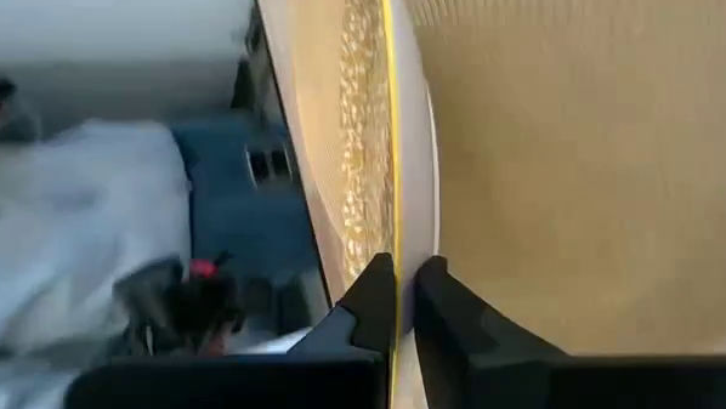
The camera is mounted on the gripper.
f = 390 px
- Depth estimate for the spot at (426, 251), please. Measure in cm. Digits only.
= 9.8
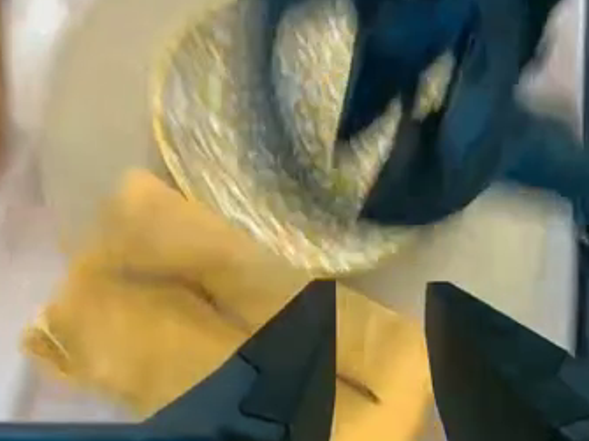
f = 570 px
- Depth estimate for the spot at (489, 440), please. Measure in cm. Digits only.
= 7.5
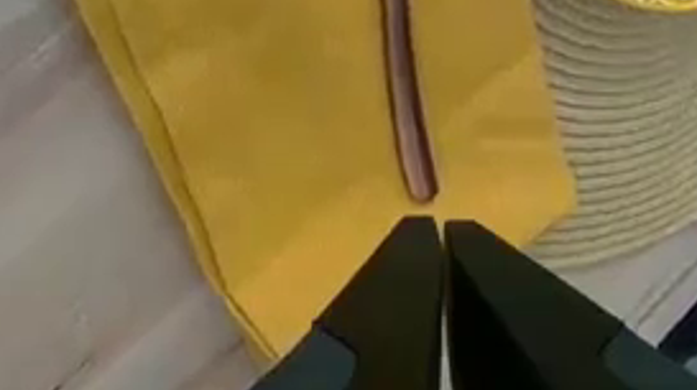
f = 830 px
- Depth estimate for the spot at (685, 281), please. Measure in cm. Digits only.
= 37.1
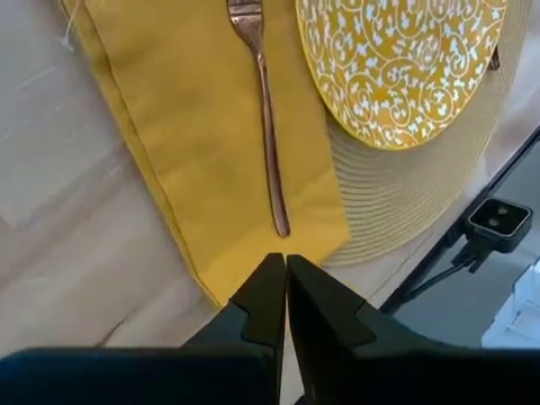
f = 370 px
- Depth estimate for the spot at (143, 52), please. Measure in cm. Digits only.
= 16.7
